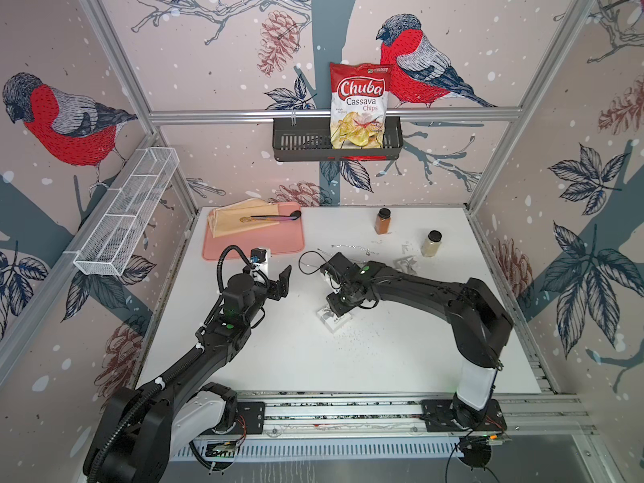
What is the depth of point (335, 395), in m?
0.80
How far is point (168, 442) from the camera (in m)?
0.42
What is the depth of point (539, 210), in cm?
88.1
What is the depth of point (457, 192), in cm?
121.6
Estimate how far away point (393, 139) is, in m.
0.95
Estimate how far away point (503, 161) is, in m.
1.06
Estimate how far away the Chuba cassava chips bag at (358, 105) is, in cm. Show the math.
Actual span ≈ 16.4 cm
Edges: (331, 105), (386, 105)
Span in the image = 386 − 331 = 55 px
Focal length ≈ 290 px
Depth = focal length × actual span / span in the image = 290 × 16.4 / 55 = 86.5 cm
